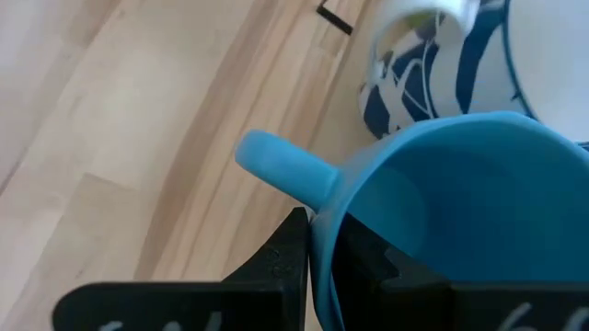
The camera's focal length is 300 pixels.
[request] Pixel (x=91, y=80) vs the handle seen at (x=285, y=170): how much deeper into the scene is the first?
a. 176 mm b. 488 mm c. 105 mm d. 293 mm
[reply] a
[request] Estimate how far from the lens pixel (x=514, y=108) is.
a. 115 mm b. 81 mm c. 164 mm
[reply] a
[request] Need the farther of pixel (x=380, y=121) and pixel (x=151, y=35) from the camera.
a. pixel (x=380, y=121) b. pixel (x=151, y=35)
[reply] b
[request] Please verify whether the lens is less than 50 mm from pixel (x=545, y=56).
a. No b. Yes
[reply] a
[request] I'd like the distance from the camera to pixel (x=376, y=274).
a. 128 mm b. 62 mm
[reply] b
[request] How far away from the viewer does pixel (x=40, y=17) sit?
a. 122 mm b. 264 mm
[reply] b
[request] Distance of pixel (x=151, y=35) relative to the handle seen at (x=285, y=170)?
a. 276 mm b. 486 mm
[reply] a
